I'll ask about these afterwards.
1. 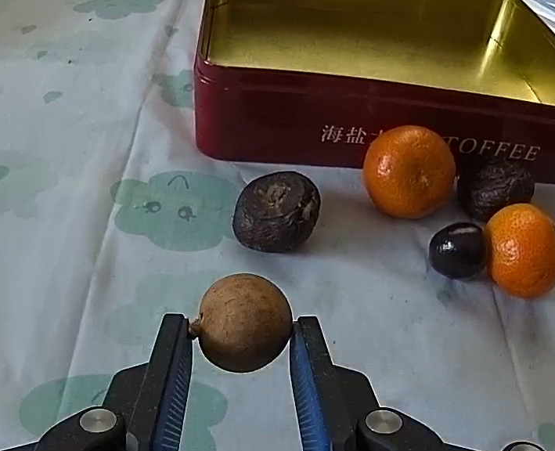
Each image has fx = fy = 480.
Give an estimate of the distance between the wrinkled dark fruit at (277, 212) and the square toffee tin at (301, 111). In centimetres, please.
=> approx 5.1 cm
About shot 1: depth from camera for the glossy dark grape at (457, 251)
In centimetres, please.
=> I'd estimate 18.6 cm.
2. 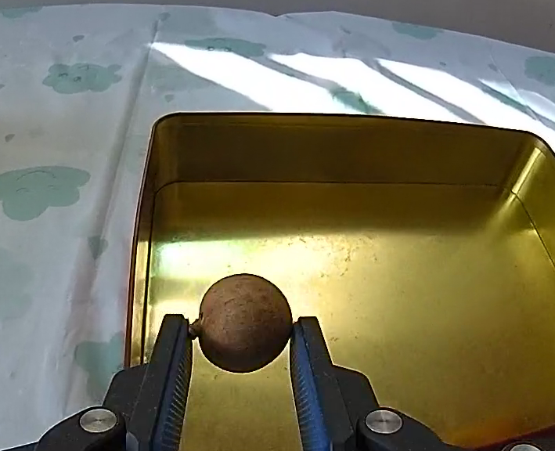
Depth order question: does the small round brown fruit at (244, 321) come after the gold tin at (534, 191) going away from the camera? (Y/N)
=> N
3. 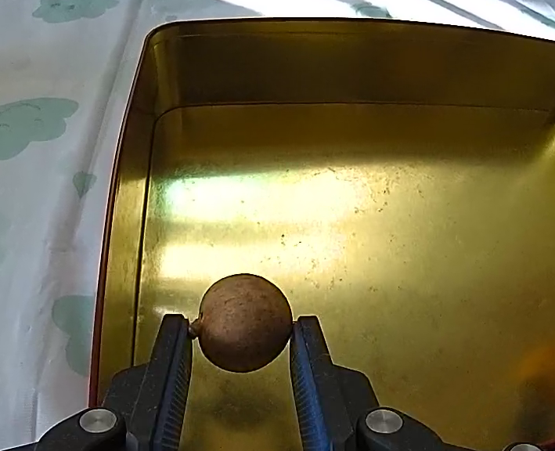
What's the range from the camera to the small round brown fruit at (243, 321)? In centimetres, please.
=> 11.3 cm.
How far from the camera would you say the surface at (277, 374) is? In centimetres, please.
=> About 15.4 cm from the camera.
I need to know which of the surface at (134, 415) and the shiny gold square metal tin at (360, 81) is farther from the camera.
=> the shiny gold square metal tin at (360, 81)
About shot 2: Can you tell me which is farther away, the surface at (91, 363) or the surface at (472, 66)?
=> The surface at (472, 66), I'd say.
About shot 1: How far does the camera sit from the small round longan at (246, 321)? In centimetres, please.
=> About 11.3 cm from the camera.
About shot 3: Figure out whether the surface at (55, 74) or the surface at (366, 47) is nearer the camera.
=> The surface at (366, 47) is the nearer one.
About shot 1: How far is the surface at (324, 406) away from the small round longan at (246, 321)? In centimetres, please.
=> Estimated: 3.7 cm.
